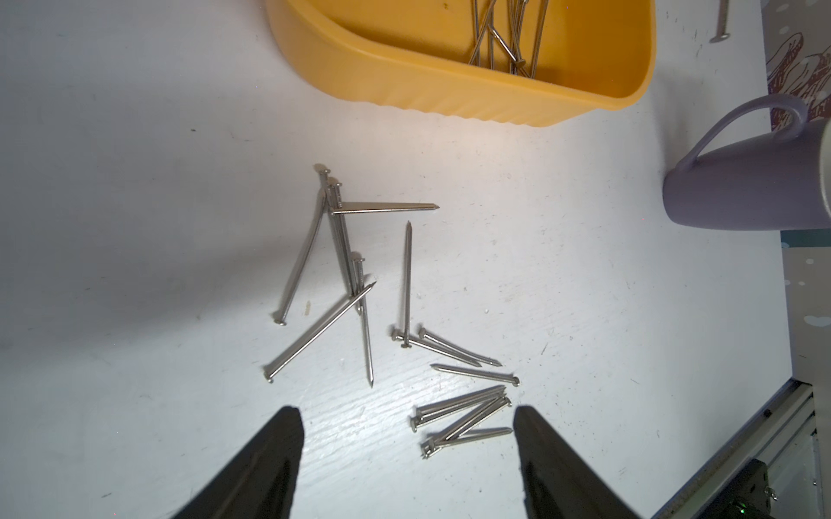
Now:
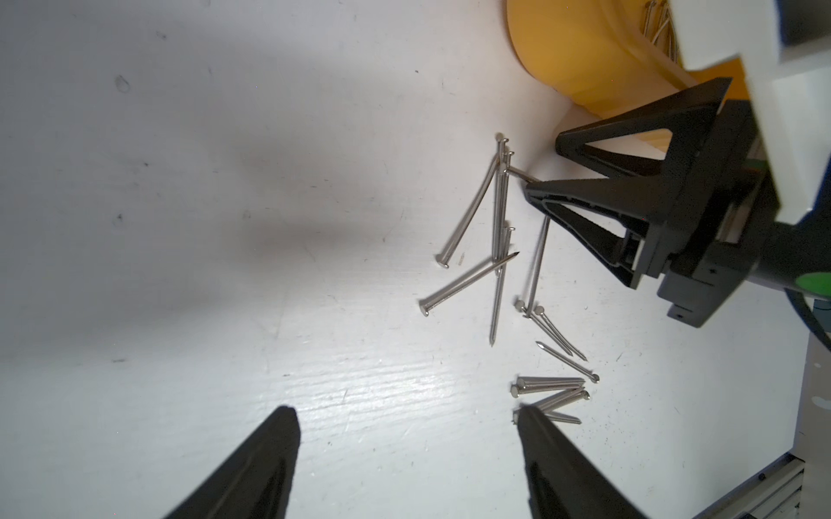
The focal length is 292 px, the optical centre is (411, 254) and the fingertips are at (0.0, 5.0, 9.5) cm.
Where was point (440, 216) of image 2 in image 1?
[267, 271]
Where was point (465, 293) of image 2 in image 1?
[322, 342]
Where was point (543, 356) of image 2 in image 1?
[443, 377]
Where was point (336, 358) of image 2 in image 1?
[168, 458]
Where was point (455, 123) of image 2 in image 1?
[259, 168]
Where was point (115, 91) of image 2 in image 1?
out of view
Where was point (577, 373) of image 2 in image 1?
[493, 383]
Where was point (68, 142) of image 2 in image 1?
out of view
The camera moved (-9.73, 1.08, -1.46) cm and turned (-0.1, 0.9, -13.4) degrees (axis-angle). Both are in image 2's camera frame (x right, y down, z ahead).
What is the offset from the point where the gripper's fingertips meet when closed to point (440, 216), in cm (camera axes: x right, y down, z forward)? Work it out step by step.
In image 1: (267, 271)
Lens distortion: small
Corrected for the turn = (267, 271) rotated by (0.1, -0.9, 13.4) degrees = (261, 236)
Shift in x = 261 - 440 = -179 px
Pixels from centre = 261 - 411 = -150 px
Depth = (focal length * move right - pixels from centre * move ahead) / shift = (292 * (-9.73) - (-150) * (-1.46)) / (-179) = (-2841.16 - 219) / (-179) = -3060.16 / (-179) = 17.1 cm
Right of the camera = (x - centre x) * depth / focal length = (440 - 411) * 17.1 / 292 = 1.7 cm
Down from the camera = (y - centre y) * depth / focal length = (216 - 254) * 17.1 / 292 = -2.2 cm
From the fingertips = (right, down, depth) - fingertips = (1.7, -2.2, 17.1) - (0.0, 5.0, 9.5) = (1.7, -7.2, 7.6) cm
Between the fingers? no
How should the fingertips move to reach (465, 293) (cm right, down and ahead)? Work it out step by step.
In image 1: (322, 342)
Lens distortion: small
Corrected for the turn = (322, 342) rotated by (0.1, -0.9, 13.4) degrees = (299, 318)
Shift in x = 299 - 465 = -166 px
Pixels from centre = 299 - 411 = -112 px
Depth = (focal length * move right - pixels from centre * move ahead) / shift = (292 * (-9.73) - (-112) * (-1.46)) / (-166) = (-2841.16 - 163.52) / (-166) = -3004.68 / (-166) = 18.1 cm
Right of the camera = (x - centre x) * depth / focal length = (465 - 411) * 18.1 / 292 = 3.3 cm
Down from the camera = (y - centre y) * depth / focal length = (293 - 254) * 18.1 / 292 = 2.4 cm
From the fingertips = (right, down, depth) - fingertips = (3.3, 2.4, 18.1) - (0.0, 5.0, 9.5) = (3.3, -2.6, 8.6) cm
Between the fingers? no
